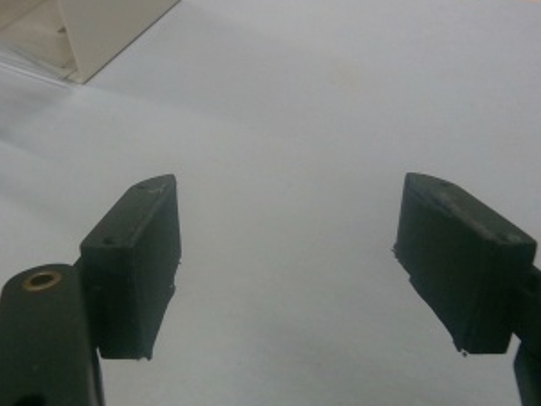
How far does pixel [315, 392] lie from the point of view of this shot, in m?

approx. 0.15 m

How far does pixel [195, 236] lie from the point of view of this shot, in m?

approx. 0.19 m

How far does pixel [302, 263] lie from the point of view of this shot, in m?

approx. 0.18 m

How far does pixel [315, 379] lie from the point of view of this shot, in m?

approx. 0.15 m

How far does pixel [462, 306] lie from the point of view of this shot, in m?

approx. 0.08 m

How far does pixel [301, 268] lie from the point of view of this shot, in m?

approx. 0.18 m

